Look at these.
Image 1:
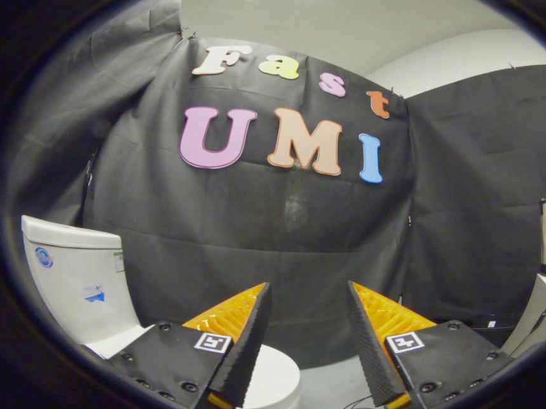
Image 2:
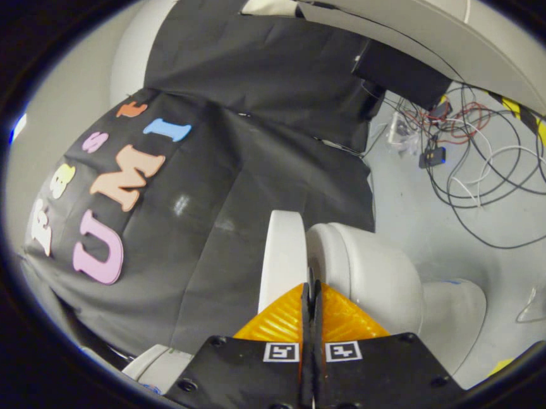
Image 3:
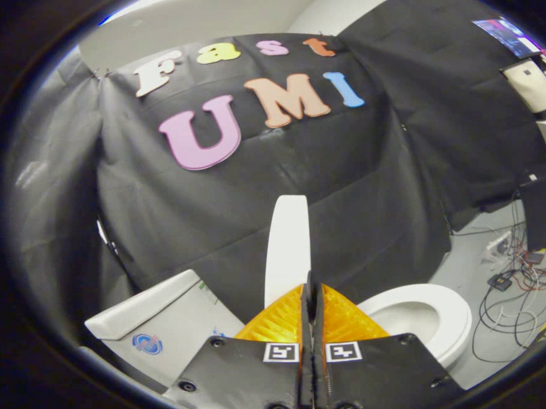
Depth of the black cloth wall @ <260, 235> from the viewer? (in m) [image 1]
0.796 m
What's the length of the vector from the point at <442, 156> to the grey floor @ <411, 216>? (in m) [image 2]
0.267 m
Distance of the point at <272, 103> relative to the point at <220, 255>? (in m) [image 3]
0.745 m
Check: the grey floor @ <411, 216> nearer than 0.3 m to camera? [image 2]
no
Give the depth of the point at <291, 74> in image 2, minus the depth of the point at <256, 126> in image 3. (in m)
0.186 m
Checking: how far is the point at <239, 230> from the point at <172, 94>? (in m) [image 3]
0.770 m
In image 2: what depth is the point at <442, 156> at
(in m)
0.466 m
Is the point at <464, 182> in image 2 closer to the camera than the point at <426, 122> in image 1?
yes
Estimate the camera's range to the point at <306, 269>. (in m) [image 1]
0.820 m
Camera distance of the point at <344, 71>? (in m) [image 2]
0.888 m
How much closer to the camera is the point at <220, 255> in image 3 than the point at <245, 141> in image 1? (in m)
0.130 m
